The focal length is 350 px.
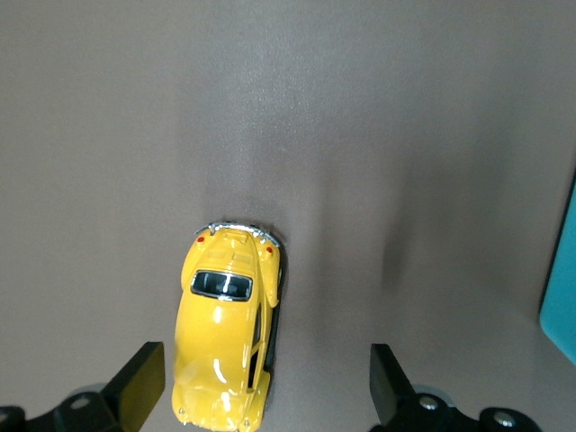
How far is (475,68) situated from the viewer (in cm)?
15.0

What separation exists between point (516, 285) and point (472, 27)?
11.6 centimetres

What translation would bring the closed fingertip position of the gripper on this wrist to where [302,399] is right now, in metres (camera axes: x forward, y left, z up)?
(0.017, -0.017, -0.031)

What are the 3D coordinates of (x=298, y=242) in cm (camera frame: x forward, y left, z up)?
(17.0, -0.4, -1.1)

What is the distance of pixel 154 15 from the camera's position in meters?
0.16

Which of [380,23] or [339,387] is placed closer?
[380,23]

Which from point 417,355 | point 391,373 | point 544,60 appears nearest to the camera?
point 391,373

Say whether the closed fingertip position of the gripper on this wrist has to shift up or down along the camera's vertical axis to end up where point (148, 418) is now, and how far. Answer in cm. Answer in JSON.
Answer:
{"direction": "down", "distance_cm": 5.0}

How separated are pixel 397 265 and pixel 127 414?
0.12 metres

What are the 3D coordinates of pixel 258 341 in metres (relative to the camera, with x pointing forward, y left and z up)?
(0.162, 0.015, -0.057)

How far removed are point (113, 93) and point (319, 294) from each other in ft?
0.47

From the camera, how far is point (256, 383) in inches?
6.37

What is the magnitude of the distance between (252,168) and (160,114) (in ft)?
0.17

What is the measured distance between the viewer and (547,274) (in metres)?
0.16

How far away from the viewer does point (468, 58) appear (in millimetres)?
150

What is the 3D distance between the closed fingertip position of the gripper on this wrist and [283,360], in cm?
2.0

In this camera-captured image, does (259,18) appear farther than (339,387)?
No

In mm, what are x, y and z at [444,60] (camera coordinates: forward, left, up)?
(151, -67, 69)

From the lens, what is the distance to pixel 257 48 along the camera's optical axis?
159 millimetres

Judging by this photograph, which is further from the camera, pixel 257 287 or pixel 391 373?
pixel 257 287

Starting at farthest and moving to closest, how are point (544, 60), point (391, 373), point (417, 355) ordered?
point (417, 355) → point (544, 60) → point (391, 373)

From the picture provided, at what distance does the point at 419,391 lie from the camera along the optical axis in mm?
172

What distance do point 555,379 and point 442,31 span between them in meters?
0.17

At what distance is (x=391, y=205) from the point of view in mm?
162

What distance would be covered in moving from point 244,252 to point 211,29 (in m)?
0.10

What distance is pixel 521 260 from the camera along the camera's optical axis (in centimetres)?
15.8

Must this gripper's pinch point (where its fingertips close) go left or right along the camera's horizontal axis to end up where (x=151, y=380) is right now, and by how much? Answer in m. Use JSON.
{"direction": "left", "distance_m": 0.045}
